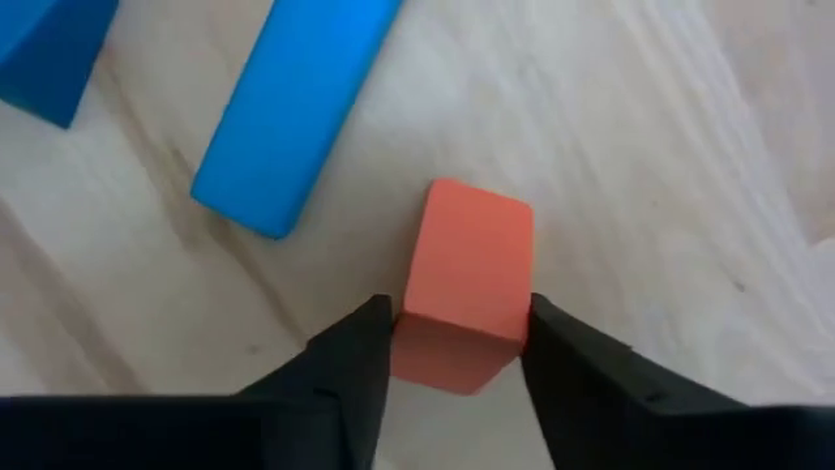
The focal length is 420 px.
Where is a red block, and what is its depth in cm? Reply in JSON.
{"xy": [462, 324], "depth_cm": 9.1}
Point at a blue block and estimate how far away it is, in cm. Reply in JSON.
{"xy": [317, 46], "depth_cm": 9.6}
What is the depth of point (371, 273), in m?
0.119
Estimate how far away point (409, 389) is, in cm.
12.5
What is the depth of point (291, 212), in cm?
10.1
